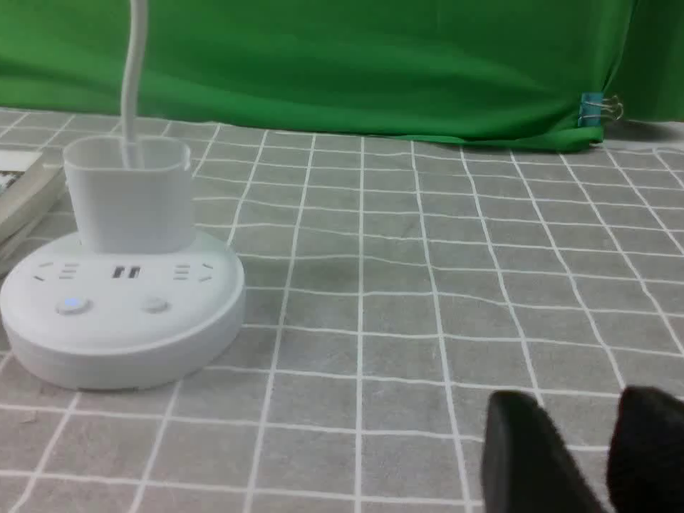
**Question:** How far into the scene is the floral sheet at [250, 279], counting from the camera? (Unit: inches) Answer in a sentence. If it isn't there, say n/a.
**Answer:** n/a

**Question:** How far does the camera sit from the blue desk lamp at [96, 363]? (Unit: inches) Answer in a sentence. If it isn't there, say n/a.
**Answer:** n/a

